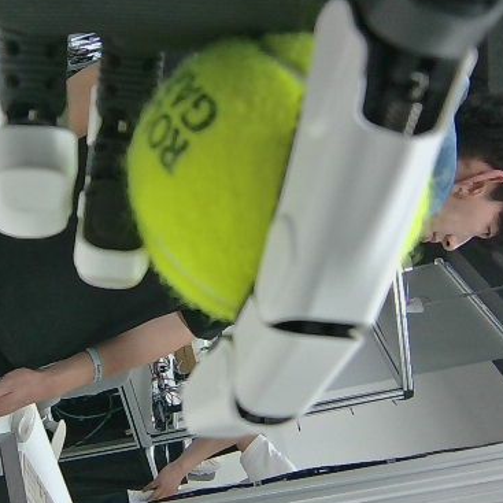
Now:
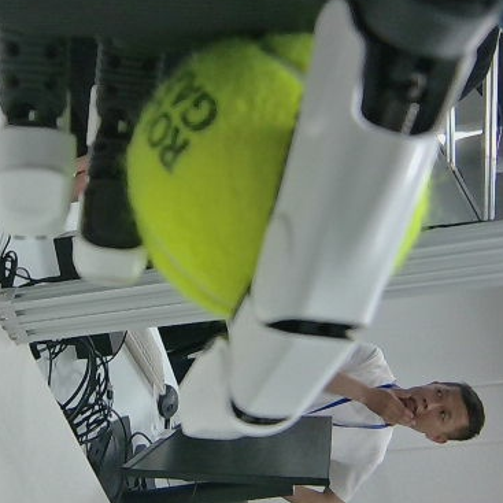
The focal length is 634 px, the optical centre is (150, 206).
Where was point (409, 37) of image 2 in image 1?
on the gripper
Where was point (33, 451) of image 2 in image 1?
out of view
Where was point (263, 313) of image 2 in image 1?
on the gripper
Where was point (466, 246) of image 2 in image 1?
[348, 493]
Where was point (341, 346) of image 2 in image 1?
on the gripper
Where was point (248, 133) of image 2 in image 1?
moved
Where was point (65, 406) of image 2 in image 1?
out of view
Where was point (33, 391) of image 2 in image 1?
out of view
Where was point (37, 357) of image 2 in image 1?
out of view
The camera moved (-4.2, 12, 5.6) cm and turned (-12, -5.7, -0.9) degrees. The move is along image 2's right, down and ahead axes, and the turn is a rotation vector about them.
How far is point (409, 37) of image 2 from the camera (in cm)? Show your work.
Same point in image 1: it moves with the camera, so can't triangulate
Depth ≈ 7.1 cm
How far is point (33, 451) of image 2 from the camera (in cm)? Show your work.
Same point in image 1: out of view, so can't triangulate
Depth ≈ 76.7 cm
